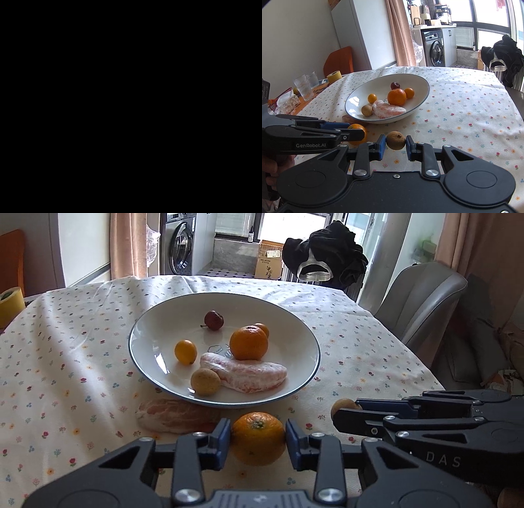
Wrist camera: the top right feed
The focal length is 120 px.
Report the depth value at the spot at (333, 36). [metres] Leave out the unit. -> 1.117
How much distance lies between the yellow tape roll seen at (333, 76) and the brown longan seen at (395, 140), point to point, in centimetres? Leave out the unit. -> 57.3
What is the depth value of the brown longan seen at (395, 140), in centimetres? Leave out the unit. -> 12.7
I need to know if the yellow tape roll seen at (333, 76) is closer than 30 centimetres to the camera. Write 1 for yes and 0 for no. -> 0
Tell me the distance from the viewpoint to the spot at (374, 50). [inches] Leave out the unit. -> 39.9
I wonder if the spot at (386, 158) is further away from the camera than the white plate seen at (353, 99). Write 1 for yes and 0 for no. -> 0
